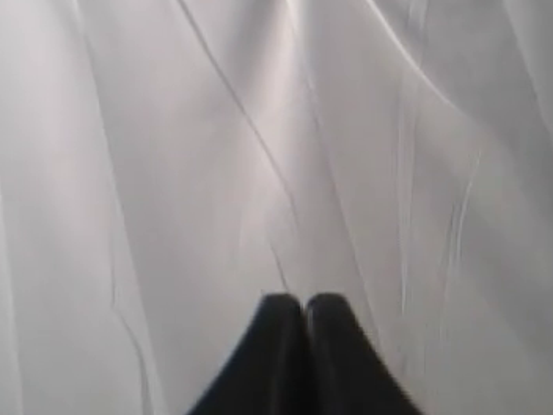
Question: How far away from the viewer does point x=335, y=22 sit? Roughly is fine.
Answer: 67cm

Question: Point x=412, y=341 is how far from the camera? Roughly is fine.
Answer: 66cm

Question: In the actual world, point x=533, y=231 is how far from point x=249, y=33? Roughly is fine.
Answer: 30cm

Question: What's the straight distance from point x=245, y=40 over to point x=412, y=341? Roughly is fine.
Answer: 29cm

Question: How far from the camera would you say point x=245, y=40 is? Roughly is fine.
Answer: 67cm

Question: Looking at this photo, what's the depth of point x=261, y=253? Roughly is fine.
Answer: 66cm

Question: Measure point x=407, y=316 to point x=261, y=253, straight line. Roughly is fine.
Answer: 13cm

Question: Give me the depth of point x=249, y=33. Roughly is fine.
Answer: 67cm

